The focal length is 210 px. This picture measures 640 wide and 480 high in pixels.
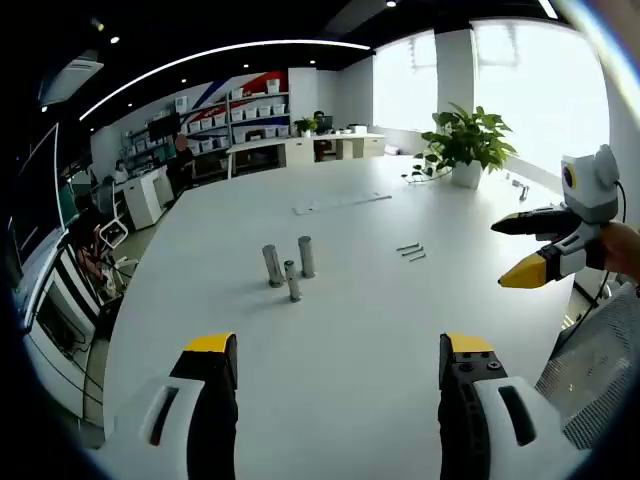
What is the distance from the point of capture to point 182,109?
10.797 feet

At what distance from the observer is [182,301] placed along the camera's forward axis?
0.279 meters

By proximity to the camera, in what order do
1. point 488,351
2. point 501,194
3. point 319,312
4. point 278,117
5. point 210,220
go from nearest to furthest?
point 488,351, point 319,312, point 210,220, point 501,194, point 278,117

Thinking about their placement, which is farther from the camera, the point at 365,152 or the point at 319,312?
the point at 365,152

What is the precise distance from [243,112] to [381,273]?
17.147 ft

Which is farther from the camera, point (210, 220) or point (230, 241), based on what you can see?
point (210, 220)

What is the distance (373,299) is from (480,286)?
0.193 meters

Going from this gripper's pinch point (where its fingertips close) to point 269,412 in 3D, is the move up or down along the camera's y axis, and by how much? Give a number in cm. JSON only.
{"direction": "down", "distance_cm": 11.2}

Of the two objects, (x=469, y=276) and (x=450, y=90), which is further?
(x=450, y=90)

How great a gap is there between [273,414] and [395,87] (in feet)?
14.284

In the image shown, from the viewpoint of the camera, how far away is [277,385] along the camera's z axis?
0.185m

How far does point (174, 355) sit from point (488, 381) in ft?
1.063

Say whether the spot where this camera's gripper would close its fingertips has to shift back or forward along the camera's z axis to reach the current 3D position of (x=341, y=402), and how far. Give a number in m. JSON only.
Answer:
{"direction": "forward", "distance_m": 0.054}

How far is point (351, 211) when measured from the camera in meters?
0.543

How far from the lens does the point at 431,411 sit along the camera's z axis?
0.148 m

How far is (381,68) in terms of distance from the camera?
3.091 metres

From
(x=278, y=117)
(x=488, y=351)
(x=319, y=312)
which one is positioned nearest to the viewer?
(x=488, y=351)

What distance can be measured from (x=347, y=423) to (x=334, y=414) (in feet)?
0.054

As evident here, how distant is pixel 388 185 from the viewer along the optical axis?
0.726 meters

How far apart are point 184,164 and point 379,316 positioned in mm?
4224

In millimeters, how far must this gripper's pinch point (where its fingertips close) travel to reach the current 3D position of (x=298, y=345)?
139

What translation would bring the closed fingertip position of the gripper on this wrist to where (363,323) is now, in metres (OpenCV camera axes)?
(0.035, 0.044, 0.141)

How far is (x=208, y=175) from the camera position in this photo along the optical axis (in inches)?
165.94

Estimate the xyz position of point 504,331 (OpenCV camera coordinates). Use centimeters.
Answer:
(24.5, 12.6, 21.0)

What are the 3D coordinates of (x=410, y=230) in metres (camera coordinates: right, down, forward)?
(0.172, -0.030, 0.453)

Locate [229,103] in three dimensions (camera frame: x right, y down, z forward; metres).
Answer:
(-2.447, -3.294, 3.719)

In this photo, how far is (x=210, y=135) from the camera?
3920 millimetres
